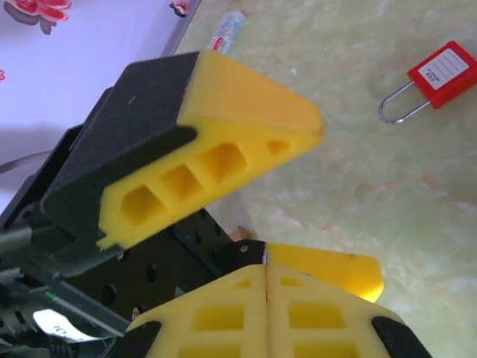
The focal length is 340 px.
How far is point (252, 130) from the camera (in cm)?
8.2
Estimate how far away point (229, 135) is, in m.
0.081
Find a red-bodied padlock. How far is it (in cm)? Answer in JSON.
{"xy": [449, 71], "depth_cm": 28.0}
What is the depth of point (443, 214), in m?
0.262
